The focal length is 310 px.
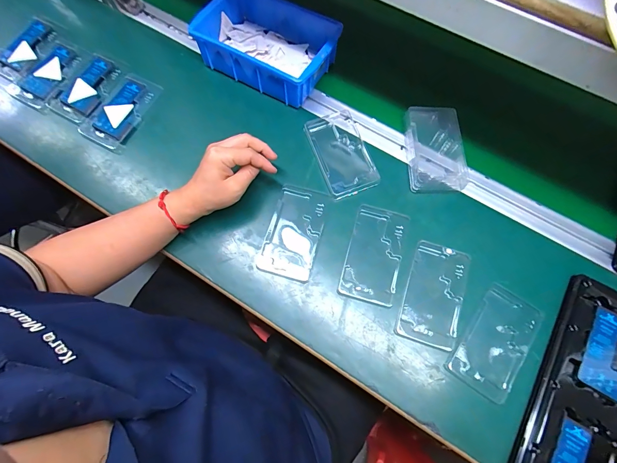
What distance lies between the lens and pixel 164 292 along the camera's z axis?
0.583 meters

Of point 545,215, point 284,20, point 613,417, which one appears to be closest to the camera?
point 613,417

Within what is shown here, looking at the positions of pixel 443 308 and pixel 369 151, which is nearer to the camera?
pixel 443 308

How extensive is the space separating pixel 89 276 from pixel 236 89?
0.345 meters

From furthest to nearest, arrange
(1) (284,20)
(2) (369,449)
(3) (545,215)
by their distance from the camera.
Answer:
1. (2) (369,449)
2. (1) (284,20)
3. (3) (545,215)

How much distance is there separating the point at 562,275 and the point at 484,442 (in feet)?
0.761

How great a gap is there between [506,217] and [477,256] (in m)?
0.081

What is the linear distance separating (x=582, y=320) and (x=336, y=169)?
0.360 meters

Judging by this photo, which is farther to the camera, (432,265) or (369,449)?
(369,449)

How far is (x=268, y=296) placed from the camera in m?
0.412

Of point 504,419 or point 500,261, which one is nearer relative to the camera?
point 504,419

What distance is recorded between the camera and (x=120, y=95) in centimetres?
49.7

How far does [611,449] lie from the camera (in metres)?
0.344

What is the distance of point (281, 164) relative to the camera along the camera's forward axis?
1.531 feet

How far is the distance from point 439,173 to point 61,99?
1.985ft

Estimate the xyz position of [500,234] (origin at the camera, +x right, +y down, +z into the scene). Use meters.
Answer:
(0.261, 0.004, 0.427)

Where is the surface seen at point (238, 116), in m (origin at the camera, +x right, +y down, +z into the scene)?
(-0.113, -0.187, 0.509)

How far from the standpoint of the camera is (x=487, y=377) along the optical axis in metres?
0.373

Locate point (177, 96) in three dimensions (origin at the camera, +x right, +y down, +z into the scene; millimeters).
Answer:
(-212, -218, 509)

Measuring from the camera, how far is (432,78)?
2.103ft

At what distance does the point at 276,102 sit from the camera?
493 millimetres

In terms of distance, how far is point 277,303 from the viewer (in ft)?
1.343

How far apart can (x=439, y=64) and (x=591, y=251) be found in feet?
1.385
